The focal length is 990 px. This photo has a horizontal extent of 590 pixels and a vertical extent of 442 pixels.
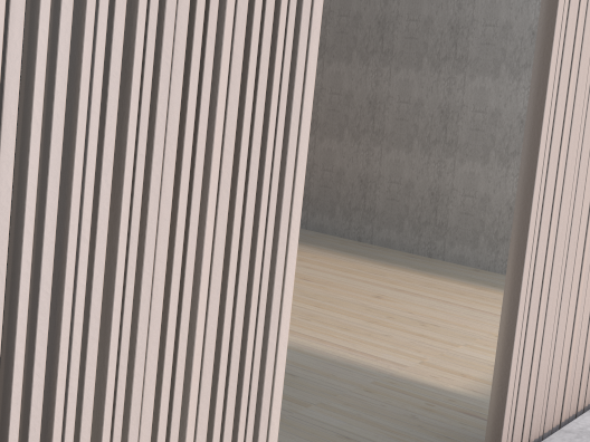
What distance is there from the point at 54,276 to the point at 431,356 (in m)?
3.03

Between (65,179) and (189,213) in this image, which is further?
(189,213)

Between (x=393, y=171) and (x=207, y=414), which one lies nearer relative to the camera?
(x=207, y=414)

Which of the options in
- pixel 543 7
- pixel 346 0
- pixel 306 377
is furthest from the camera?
pixel 346 0

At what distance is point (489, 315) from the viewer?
482 centimetres

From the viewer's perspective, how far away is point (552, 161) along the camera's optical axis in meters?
2.32

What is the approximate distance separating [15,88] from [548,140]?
1530mm

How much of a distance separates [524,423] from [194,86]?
5.06 ft

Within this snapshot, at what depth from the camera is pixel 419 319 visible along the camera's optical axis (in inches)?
181

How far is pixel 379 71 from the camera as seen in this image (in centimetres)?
616

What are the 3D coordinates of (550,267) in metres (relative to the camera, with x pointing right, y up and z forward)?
(0.61, -0.11, 2.43)

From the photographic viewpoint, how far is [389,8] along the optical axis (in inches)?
240

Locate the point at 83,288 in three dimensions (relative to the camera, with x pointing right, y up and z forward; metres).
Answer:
(-0.25, -0.08, 1.16)

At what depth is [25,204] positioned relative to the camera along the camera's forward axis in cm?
107

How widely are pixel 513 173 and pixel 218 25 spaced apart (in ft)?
15.2

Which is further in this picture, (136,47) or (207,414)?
(207,414)

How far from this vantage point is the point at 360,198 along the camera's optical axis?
6.32 meters

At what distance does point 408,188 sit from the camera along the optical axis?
6114mm

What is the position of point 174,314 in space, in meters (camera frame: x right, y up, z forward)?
(-0.16, -0.12, 1.30)

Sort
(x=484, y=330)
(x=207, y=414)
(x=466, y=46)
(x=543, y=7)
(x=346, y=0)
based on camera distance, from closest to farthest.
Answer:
(x=207, y=414), (x=543, y=7), (x=484, y=330), (x=466, y=46), (x=346, y=0)

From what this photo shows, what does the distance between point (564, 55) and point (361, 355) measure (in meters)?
1.93

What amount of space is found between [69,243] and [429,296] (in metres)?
4.07

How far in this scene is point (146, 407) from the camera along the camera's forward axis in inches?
51.1
